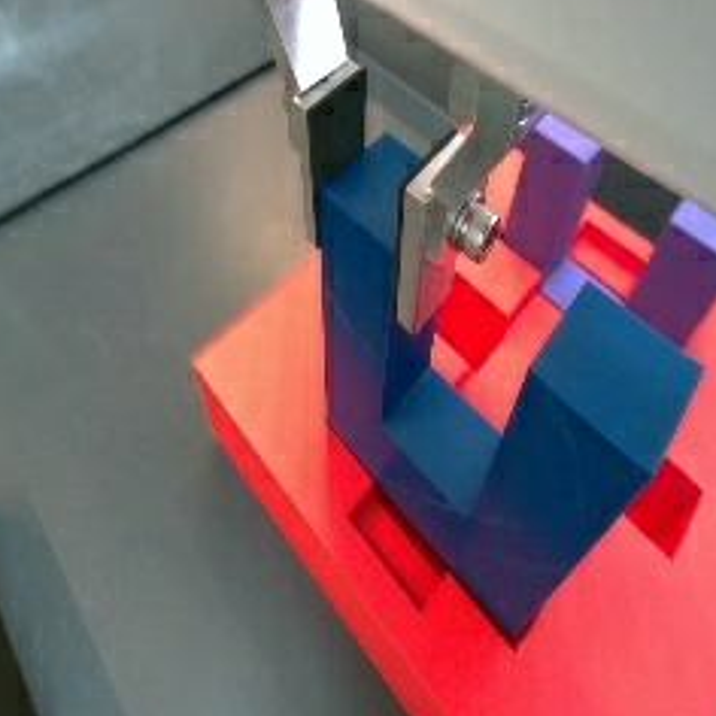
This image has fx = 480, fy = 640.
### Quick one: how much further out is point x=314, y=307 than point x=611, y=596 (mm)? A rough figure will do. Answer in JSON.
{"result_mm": 62}

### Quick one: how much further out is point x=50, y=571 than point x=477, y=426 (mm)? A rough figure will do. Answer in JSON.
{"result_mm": 50}

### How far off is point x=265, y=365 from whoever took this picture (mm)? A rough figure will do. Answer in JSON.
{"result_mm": 229}

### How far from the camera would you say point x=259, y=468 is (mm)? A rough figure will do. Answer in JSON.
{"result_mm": 220}

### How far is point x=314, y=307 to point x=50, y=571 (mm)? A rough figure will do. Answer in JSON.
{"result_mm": 166}

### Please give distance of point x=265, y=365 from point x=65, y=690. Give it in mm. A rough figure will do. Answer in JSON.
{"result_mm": 142}

